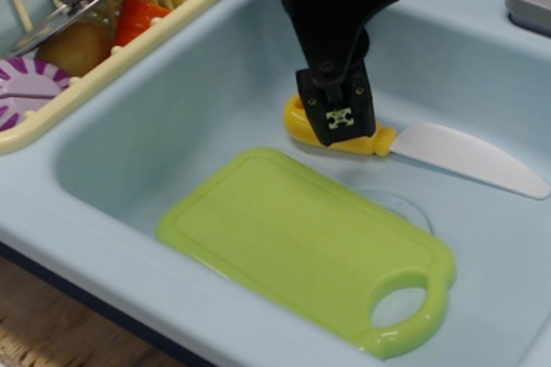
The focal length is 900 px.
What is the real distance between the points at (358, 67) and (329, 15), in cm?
2.4
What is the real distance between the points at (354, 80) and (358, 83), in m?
0.002
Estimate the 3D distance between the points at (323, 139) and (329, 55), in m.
0.057
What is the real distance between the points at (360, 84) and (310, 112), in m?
0.026
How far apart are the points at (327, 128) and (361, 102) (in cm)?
3.1
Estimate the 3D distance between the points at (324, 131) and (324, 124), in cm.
0.4
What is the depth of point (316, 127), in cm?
38.7
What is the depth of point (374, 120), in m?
0.393
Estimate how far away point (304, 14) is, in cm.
36.3
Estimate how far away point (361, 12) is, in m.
0.359
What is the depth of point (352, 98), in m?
0.370
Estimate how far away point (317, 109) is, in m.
0.373
